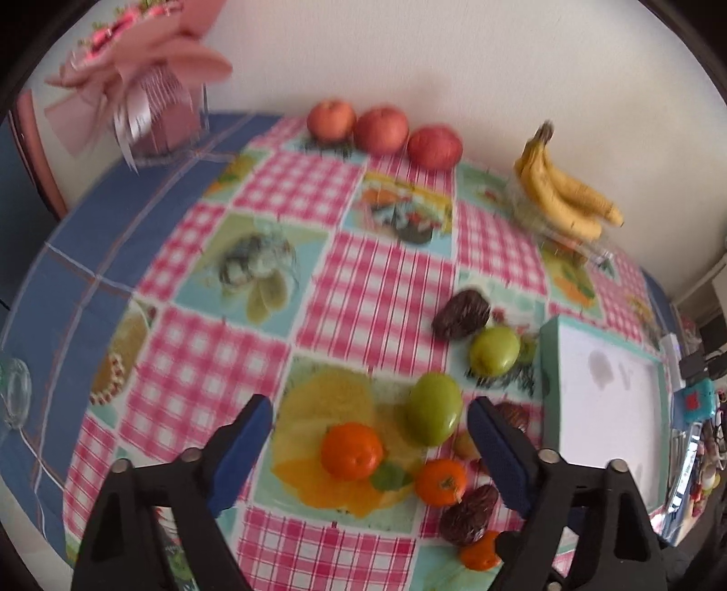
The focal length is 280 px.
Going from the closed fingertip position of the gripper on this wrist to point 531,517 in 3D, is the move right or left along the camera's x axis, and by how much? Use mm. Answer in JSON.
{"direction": "right", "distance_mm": 38}

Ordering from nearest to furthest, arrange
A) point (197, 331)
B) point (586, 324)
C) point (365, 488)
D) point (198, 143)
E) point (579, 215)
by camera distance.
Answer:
point (365, 488)
point (197, 331)
point (586, 324)
point (579, 215)
point (198, 143)

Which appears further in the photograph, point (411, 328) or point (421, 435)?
point (411, 328)

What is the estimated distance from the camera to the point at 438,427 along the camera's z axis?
0.17 meters

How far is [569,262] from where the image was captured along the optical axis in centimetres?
32.1

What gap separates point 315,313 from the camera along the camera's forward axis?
0.22 m

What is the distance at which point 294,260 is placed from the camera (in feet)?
0.78

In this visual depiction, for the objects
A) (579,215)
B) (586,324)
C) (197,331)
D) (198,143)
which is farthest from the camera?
(198,143)

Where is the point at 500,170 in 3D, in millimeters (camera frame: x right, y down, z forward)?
(226, -256, 390)

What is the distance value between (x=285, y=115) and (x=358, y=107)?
0.13 meters

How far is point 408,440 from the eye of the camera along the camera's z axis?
189 millimetres

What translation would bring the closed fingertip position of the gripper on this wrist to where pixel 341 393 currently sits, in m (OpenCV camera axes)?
(-0.020, 0.018, 0.066)

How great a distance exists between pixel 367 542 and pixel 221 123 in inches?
23.03

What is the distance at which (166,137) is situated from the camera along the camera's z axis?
24.9 cm

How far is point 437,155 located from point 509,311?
0.22 meters

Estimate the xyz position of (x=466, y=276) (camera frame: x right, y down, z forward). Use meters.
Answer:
(0.098, -0.043, 0.263)

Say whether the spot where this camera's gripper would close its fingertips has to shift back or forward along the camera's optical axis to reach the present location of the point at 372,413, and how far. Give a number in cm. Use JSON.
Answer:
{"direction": "forward", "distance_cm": 6.3}

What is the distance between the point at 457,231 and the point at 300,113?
34.4 cm

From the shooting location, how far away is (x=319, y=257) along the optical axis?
0.24 m

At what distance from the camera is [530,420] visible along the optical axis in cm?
21.1

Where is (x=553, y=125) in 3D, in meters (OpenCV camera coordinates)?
(0.291, -0.307, 0.284)

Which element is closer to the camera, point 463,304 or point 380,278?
point 463,304

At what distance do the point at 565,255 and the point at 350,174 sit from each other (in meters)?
0.32

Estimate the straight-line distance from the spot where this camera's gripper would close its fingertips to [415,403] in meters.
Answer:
0.06

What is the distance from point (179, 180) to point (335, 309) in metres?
0.28

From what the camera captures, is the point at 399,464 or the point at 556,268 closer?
the point at 399,464

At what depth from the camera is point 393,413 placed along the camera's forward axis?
0.20 metres
